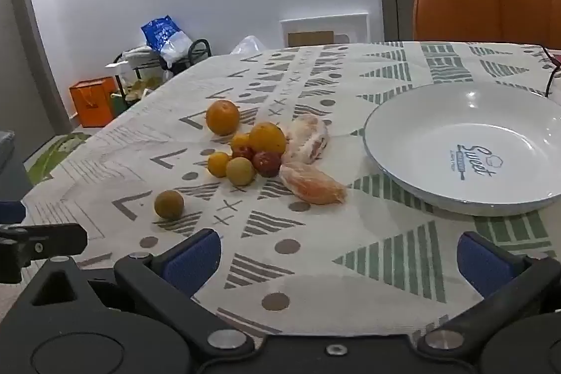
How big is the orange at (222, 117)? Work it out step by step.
Actual size ~ 4.1 cm
Edges: (222, 100), (222, 135)
Apparent size = 135 - 100 = 35 px
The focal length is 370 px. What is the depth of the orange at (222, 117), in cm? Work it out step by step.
Distance = focal length * actual size / apparent size = 370 * 4.1 / 35 = 43.3 cm
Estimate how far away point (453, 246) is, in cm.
24.5
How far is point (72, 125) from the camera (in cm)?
232.4
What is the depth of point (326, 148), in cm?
37.6
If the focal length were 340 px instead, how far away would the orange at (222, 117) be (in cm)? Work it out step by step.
Distance = focal length * actual size / apparent size = 340 * 4.1 / 35 = 39.8 cm
